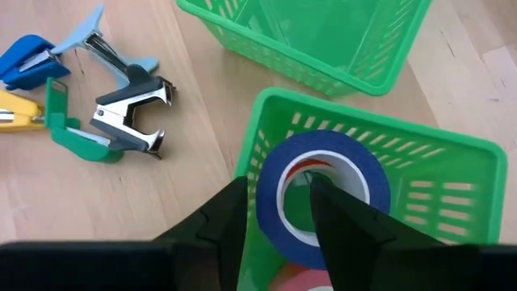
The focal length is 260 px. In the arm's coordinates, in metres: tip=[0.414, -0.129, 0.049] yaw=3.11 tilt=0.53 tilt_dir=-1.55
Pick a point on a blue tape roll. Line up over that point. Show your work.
Blue tape roll: pixel (277, 182)
Where the gripper would land: (282, 189)
Error right in the picture ~ -0.002 m
Error up in the picture ~ 0.003 m
Picture right, in the arm's axes = (cos(yaw), sin(yaw)) = (cos(3.11), sin(3.11)) = (-1.000, 0.032)
Picture up, in the arm's axes = (-sin(yaw), cos(yaw)) = (-0.032, -1.000)
Move = error right * picture right + error up * picture up = -0.002 * (-1.000, 0.032) + 0.003 * (-0.032, -1.000) = (0.002, -0.003) m
New position = tip + move = (0.414, -0.129) + (0.002, -0.003) = (0.416, -0.132) m
Length of the move = sqrt(0.002**2 + (-0.003)**2) = 0.004 m
Lined up already (within 0.02 m)? 0.004 < 0.02, so yes
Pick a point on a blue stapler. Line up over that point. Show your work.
Blue stapler: pixel (29, 56)
Where the gripper would land: (282, 189)
Error right in the picture ~ -0.159 m
Error up in the picture ~ 0.084 m
Picture right, in the arm's axes = (cos(yaw), sin(yaw)) = (cos(3.11), sin(3.11)) = (-1.000, 0.032)
Picture up, in the arm's axes = (-sin(yaw), cos(yaw)) = (-0.032, -1.000)
Move = error right * picture right + error up * picture up = -0.159 * (-1.000, 0.032) + 0.084 * (-0.032, -1.000) = (0.156, -0.089) m
New position = tip + move = (0.414, -0.129) + (0.156, -0.089) = (0.570, -0.218) m
Length of the move = sqrt(0.156**2 + (-0.089)**2) = 0.180 m
Lined up already (within 0.02 m)? 0.180 >= 0.02, so no
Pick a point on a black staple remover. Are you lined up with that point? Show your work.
Black staple remover: pixel (132, 113)
Where the gripper would land: (282, 189)
Error right in the picture ~ -0.090 m
Error up in the picture ~ 0.047 m
Picture right, in the arm's axes = (cos(yaw), sin(yaw)) = (cos(3.11), sin(3.11)) = (-1.000, 0.032)
Picture up, in the arm's axes = (-sin(yaw), cos(yaw)) = (-0.032, -1.000)
Move = error right * picture right + error up * picture up = -0.090 * (-1.000, 0.032) + 0.047 * (-0.032, -1.000) = (0.088, -0.050) m
New position = tip + move = (0.414, -0.129) + (0.088, -0.050) = (0.502, -0.179) m
Length of the move = sqrt(0.088**2 + (-0.050)**2) = 0.101 m
Lined up (within 0.02 m)? 0.101 >= 0.02, so no
